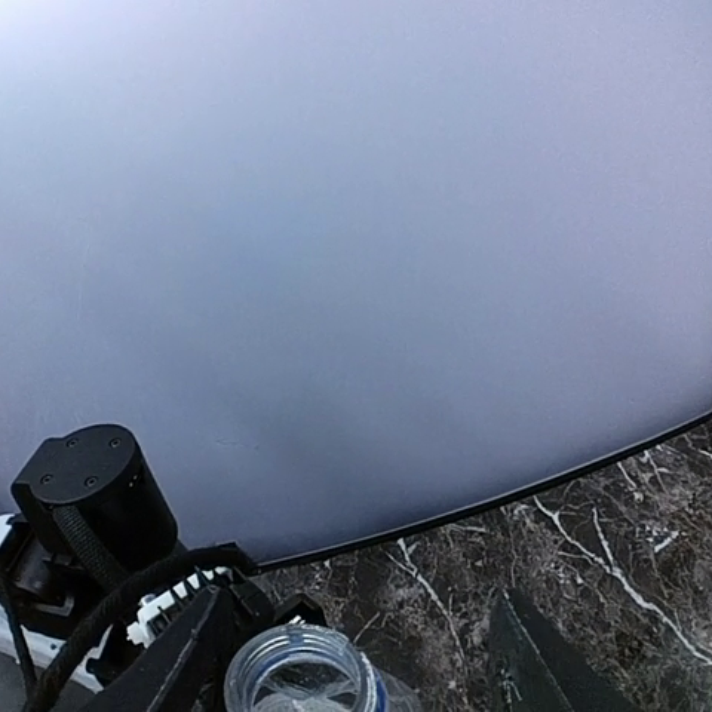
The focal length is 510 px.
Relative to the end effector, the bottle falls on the left.
